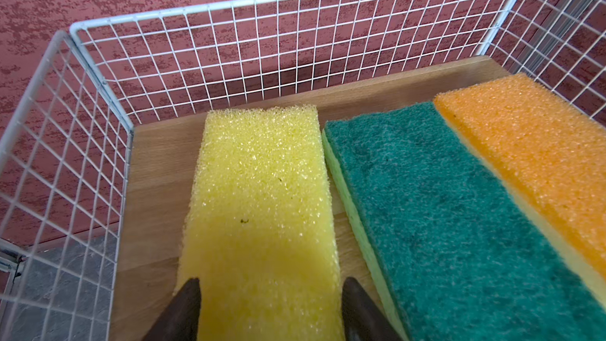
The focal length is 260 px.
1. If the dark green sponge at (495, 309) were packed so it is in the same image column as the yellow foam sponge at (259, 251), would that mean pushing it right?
No.
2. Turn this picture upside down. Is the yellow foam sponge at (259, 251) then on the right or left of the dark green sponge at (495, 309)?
Right.
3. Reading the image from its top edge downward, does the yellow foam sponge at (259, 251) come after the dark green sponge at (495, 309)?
No.
